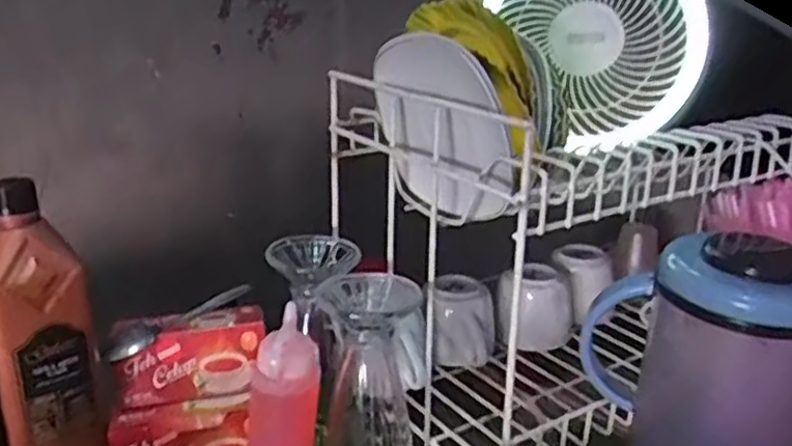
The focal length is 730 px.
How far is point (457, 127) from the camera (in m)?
0.505
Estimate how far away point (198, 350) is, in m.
0.576
